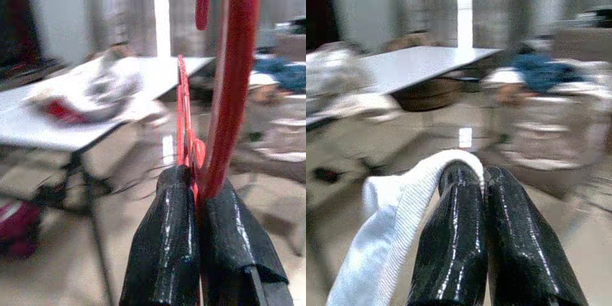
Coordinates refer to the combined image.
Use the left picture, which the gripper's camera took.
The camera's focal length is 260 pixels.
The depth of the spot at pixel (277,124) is 0.921m.
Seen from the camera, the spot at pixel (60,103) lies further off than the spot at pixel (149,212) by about 0.610m.
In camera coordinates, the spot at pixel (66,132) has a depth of 0.662m.
